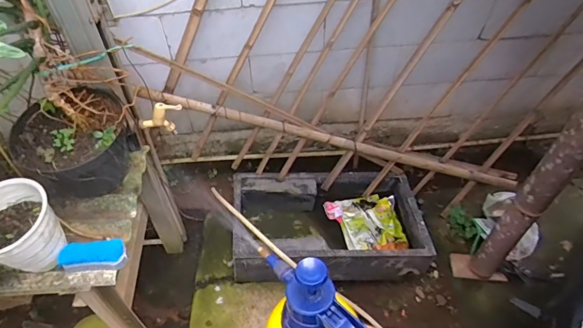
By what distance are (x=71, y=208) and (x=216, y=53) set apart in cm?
82.4

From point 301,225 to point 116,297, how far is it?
2.845 ft

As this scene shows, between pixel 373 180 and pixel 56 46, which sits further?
pixel 373 180

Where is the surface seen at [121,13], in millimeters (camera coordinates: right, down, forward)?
(-638, -563, 1449)

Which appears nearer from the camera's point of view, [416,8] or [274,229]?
[416,8]

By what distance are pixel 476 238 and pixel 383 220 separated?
0.369 meters

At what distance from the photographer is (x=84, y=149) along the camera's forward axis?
968 millimetres

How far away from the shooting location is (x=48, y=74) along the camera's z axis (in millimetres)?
925

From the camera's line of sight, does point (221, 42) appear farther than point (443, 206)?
No

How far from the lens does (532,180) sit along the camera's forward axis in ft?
4.041

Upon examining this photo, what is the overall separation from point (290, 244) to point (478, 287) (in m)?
0.759

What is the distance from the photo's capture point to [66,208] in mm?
1028

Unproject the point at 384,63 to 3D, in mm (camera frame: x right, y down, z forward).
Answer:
(367, -397, 1609)

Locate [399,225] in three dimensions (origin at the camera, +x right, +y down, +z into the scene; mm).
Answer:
(466, 269, 1757)

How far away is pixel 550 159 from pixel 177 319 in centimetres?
144.0

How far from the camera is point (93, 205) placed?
1.035m

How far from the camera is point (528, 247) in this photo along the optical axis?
1681 millimetres

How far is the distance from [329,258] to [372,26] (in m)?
0.876

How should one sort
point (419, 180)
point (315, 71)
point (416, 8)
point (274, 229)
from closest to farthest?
point (416, 8)
point (315, 71)
point (274, 229)
point (419, 180)

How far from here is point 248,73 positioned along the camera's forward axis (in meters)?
1.670

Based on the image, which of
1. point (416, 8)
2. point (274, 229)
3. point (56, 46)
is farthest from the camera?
point (274, 229)

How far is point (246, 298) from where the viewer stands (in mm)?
1532

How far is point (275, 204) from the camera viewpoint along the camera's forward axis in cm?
173.7
